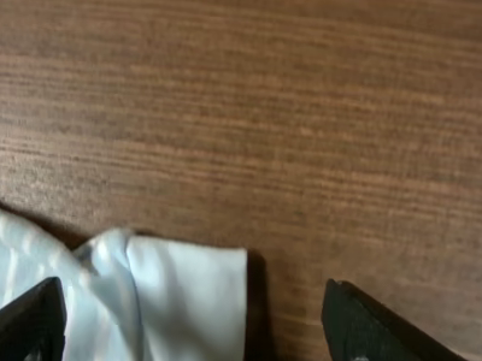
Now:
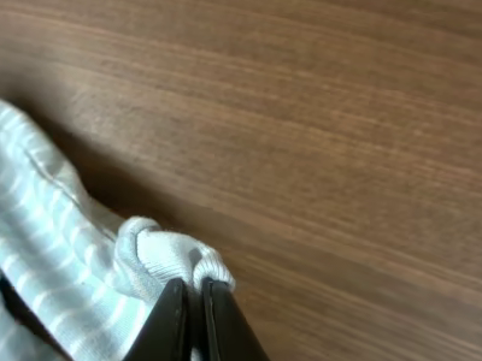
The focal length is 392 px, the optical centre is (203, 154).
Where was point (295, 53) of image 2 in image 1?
[128, 42]
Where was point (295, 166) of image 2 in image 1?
[141, 206]
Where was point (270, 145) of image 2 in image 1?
[103, 179]
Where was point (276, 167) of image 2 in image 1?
[114, 212]
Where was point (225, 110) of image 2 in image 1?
[38, 136]
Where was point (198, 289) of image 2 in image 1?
on the gripper
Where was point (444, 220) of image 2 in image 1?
[357, 257]
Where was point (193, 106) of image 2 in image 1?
out of view
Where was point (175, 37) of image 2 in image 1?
out of view
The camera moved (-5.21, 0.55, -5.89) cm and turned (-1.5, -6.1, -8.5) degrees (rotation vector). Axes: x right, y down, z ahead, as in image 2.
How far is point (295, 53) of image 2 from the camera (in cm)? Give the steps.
In image 1: (128, 42)
Lens distortion: small
Corrected for the turn = (128, 42) rotated by (1.5, 6.1, 8.5) degrees = (188, 26)
Disparity in x = 188 − 295 = -107 px
Pixels from centre = 188 − 203 = -15 px
Depth = (focal length × move right − pixels from centre × move ahead) ÷ disparity = (392 × (-5.21) − (-15) × (-5.89)) ÷ (-107) = (-2042.32 − 88.35) ÷ (-107) = -2130.67 ÷ (-107) = 19.9 cm
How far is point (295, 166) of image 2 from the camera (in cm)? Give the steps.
In image 1: (141, 206)
Lens distortion: small
Corrected for the turn = (141, 206) rotated by (1.5, 6.1, 8.5) degrees = (177, 189)
Disparity in x = 177 − 295 = -118 px
Pixels from centre = 177 − 203 = -26 px
Depth = (focal length × move right − pixels from centre × move ahead) ÷ disparity = (392 × (-5.21) − (-26) × (-5.89)) ÷ (-118) = (-2042.32 − 153.14) ÷ (-118) = -2195.46 ÷ (-118) = 18.6 cm
